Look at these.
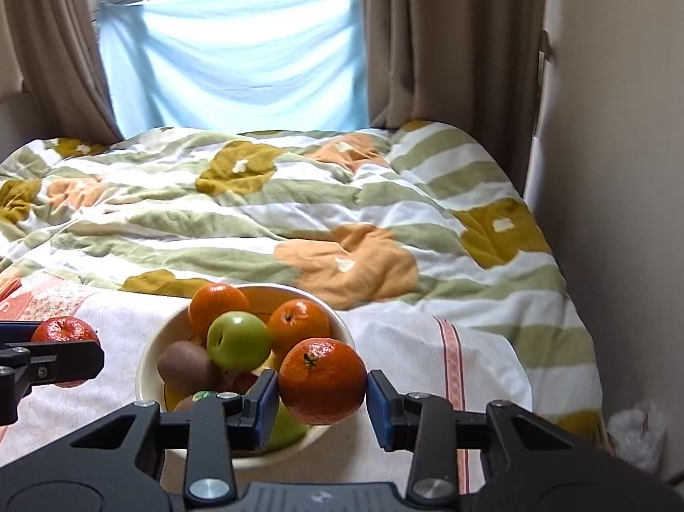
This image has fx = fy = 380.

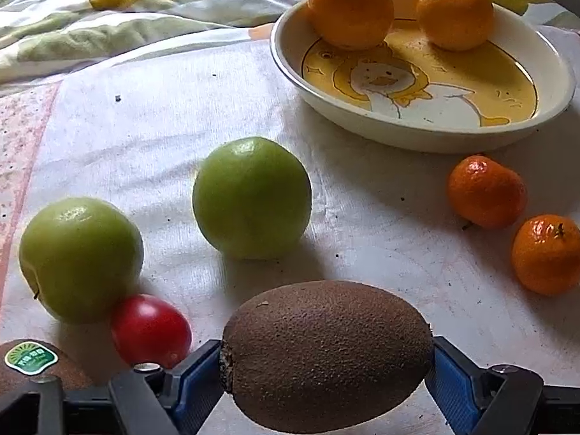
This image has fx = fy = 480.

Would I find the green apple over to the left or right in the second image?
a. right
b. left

b

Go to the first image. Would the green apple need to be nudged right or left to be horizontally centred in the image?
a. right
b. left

a

